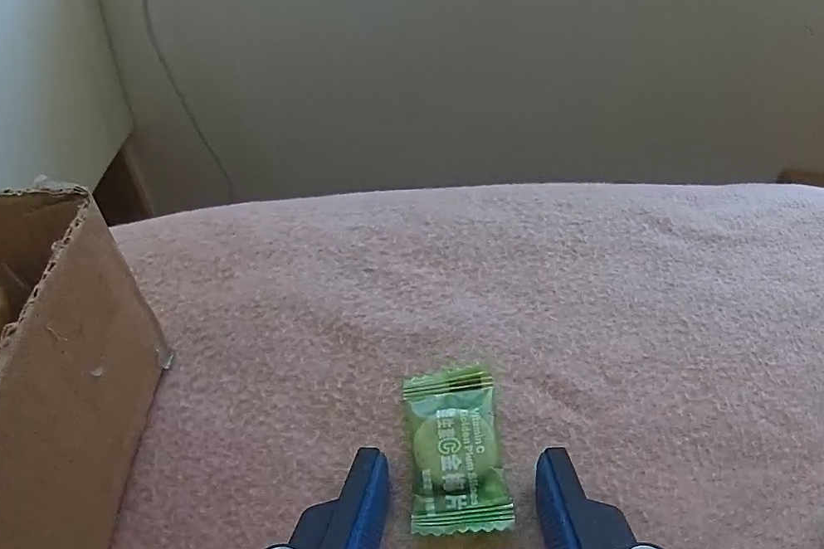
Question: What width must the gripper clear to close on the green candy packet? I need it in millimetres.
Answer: 21 millimeters

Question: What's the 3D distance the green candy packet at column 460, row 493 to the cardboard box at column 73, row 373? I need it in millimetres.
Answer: 97 millimeters

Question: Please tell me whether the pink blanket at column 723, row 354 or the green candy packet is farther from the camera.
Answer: the pink blanket

